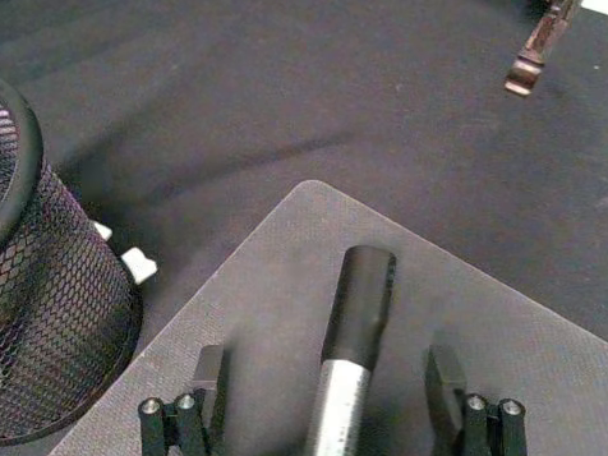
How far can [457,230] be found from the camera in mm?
221

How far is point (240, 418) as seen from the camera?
0.178 metres

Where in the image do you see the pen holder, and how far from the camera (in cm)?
[7, 280], 13.1 cm

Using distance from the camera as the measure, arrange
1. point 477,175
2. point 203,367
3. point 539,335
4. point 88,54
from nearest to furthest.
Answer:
point 203,367 → point 539,335 → point 477,175 → point 88,54

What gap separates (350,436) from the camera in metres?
0.164

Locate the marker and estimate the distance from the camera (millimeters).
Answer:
(354, 318), 178 millimeters

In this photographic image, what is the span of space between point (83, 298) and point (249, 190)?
9.5 cm

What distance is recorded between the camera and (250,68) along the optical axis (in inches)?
11.08

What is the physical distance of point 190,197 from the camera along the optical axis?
234mm

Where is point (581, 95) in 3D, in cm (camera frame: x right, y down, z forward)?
(14.8, -7.1, 26.3)

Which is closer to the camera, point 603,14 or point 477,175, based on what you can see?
point 477,175

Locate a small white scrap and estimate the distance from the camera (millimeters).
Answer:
(134,263), 213 millimeters

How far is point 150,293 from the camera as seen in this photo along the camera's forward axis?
208mm

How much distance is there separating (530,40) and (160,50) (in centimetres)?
20.6

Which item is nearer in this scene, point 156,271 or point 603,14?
point 156,271

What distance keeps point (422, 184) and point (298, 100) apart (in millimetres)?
82

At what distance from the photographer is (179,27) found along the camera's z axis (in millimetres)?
303

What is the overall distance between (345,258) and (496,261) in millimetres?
67

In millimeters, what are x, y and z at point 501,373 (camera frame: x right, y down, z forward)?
(72, 53, 185)

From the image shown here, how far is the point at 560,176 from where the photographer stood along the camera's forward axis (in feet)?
0.772
